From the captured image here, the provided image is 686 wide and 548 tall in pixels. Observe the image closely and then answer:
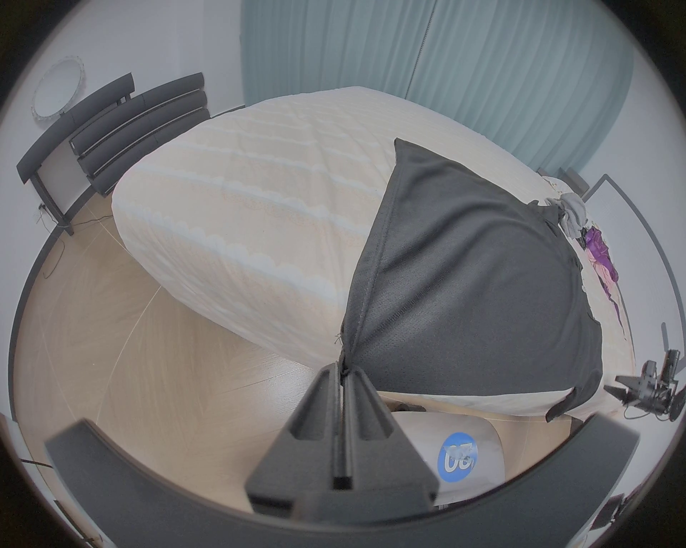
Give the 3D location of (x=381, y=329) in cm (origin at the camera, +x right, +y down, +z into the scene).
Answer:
(3.0, 4.3, 13.6)

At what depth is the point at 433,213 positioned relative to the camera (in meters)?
0.212

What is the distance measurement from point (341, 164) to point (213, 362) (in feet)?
1.938

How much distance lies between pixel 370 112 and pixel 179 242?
623 mm

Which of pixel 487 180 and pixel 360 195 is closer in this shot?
pixel 360 195

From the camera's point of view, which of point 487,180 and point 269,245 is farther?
point 487,180

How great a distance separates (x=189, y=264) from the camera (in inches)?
6.96

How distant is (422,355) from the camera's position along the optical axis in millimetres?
132

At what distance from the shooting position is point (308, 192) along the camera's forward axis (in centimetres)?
20.2

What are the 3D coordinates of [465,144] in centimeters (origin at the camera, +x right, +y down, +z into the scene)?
(44.0, -46.4, 50.1)

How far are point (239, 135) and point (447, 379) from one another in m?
0.458

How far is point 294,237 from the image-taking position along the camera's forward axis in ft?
0.560

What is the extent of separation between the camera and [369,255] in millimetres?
169

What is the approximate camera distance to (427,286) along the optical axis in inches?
6.30

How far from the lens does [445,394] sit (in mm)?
122

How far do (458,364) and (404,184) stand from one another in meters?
0.227

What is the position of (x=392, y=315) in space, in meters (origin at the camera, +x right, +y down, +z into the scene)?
(0.039, 0.033, 0.140)

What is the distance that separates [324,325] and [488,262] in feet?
0.680

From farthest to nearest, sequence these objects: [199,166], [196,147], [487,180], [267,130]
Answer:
[487,180] → [267,130] → [196,147] → [199,166]

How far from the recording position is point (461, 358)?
132 mm

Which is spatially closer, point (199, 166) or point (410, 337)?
point (410, 337)

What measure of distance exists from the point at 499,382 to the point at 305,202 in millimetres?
269

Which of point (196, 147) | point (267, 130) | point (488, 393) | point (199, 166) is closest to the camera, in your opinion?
point (488, 393)
